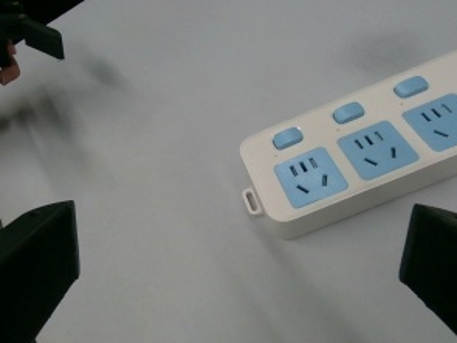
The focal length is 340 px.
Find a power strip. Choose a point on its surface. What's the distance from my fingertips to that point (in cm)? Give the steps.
Where the fingertips would meet: pixel (230, 212), depth ≈ 11.2 cm
Power strip: pixel (440, 120), depth ≈ 19.3 cm
Forward = object depth - fingertip depth = 19.3 - 11.2 = 8.1 cm
Right of the fingertips ≈ 12.8 cm
Down from the fingertips ≈ -4.7 cm
Straight-line distance = √(forward² + right² + down²) = √(8.1² + 12.8² + (-4.7)²) = 15.9 cm
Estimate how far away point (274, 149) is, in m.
0.219
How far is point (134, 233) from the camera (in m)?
0.257
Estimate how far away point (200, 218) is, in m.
0.246
